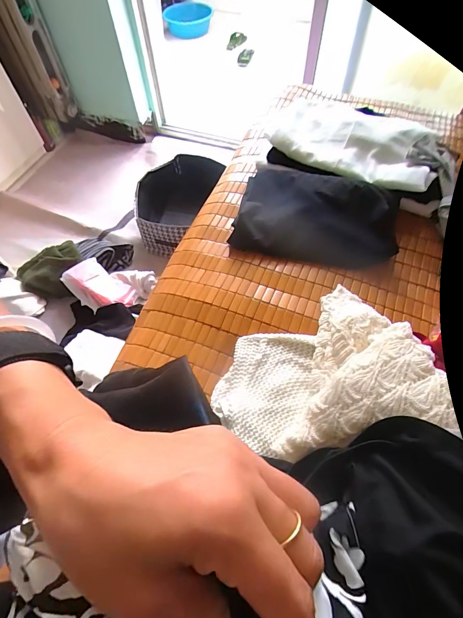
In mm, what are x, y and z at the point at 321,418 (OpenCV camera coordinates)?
(119, 145, 436)

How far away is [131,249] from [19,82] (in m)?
1.072

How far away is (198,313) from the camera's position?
0.594m

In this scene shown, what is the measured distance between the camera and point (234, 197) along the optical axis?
73.9cm

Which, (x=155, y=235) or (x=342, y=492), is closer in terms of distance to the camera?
(x=342, y=492)

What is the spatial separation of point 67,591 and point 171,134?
1.642 meters

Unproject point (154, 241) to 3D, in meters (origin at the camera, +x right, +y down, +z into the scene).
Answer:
(-0.282, -0.250, 1.210)

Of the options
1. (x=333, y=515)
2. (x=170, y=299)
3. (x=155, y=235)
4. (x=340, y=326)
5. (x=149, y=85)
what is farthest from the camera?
(x=149, y=85)

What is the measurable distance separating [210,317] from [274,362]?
0.141 m

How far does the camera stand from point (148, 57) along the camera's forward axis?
1.843 metres

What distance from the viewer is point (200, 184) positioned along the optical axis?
4.515 feet

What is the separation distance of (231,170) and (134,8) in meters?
1.663

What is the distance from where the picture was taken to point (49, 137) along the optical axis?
1593mm

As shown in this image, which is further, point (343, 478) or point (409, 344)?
point (409, 344)

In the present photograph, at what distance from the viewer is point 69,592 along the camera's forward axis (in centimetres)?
32.4

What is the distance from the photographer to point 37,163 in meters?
1.608

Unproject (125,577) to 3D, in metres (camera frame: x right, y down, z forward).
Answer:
(-0.034, 0.087, 0.107)

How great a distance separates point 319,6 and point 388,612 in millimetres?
1338

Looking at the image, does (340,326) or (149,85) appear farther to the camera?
(149,85)

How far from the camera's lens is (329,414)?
431 millimetres

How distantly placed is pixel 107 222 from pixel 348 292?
1.197 metres

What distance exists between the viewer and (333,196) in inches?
23.96

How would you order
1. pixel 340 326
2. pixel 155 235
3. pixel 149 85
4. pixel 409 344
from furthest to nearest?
pixel 149 85
pixel 155 235
pixel 340 326
pixel 409 344
